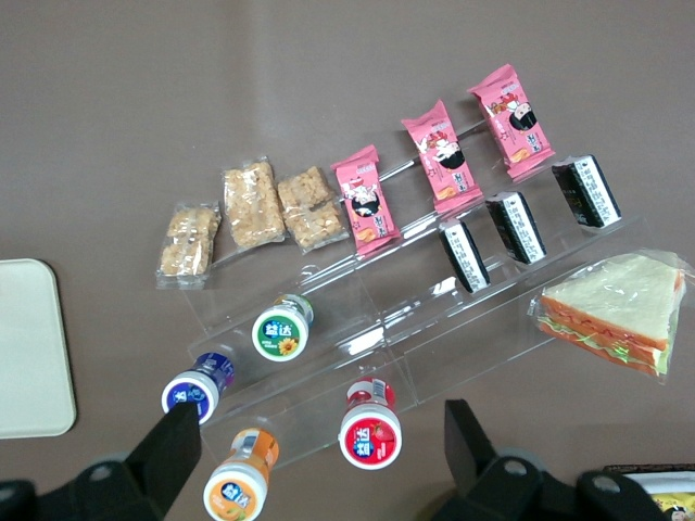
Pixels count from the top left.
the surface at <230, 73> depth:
22.0in.
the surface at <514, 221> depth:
16.7in.
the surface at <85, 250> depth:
23.4in.
